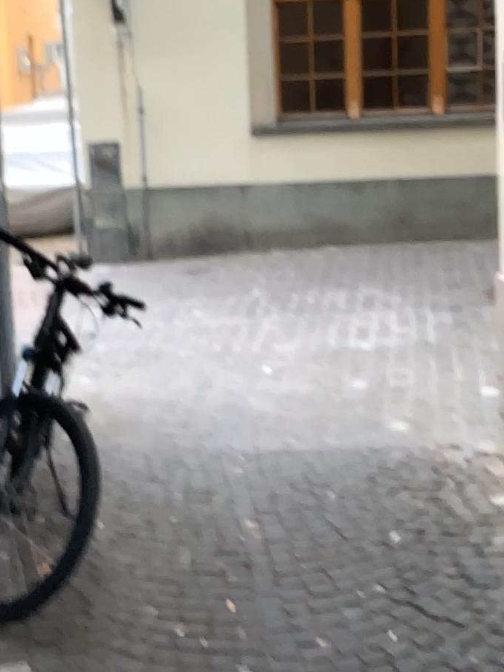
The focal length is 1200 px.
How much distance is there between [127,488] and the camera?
4.62 m

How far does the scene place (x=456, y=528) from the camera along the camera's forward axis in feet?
13.6

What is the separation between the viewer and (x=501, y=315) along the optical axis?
453 centimetres

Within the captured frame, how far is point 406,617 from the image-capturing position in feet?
11.5

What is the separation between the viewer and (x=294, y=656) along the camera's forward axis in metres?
3.31

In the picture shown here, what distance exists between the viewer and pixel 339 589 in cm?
372
